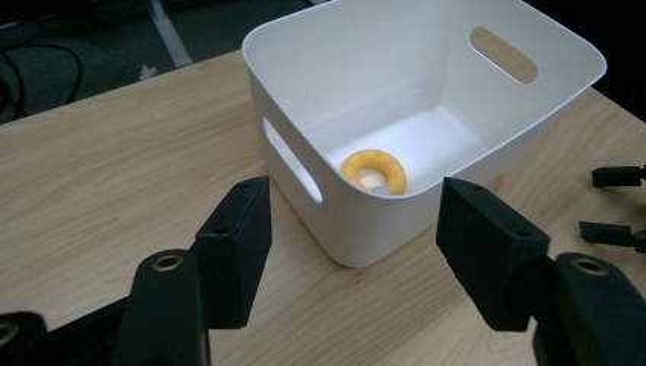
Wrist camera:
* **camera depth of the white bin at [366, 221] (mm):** 210
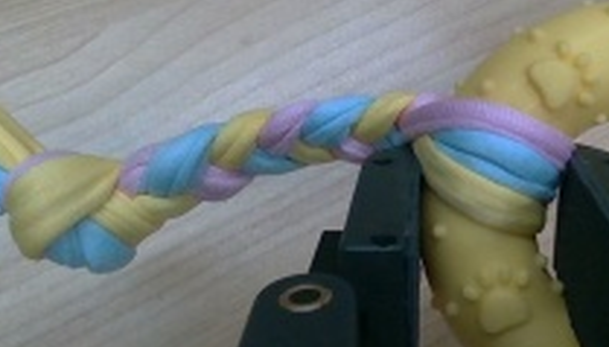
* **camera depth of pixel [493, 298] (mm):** 79
